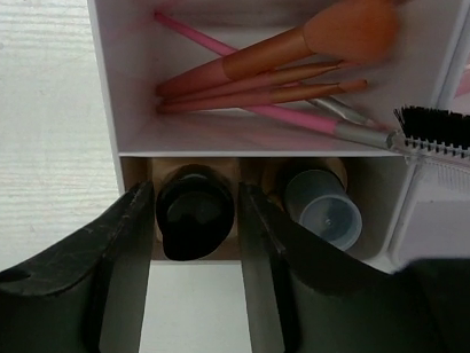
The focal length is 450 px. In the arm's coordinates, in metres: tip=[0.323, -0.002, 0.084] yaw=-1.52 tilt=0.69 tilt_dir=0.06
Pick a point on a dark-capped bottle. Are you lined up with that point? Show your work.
Dark-capped bottle: at (196, 213)
Spot straight below the gripper: (194, 192)
Gap right in the image ≈ 0.001 m
Gap up in the image ≈ -0.001 m
Image right, in the arm's axes = (cos(yaw), sin(yaw)) = (cos(-1.52), sin(-1.52)) = (0.051, -0.999)
Image up, in the arm's axes = (-sin(yaw), cos(yaw)) = (0.999, 0.051)
Move = gap right × image right + gap up × image up = 0.001 × (0.051, -0.999) + (-0.001) × (0.999, 0.051) = (-0.001, -0.001) m
Target = tip + move = (0.323, -0.002) + (-0.001, -0.001) = (0.322, -0.003) m
Length of the move = √((-0.001)² + (-0.001)²) = 0.001 m
Lined up (within 0.02 m)? 0.001 < 0.02, so yes
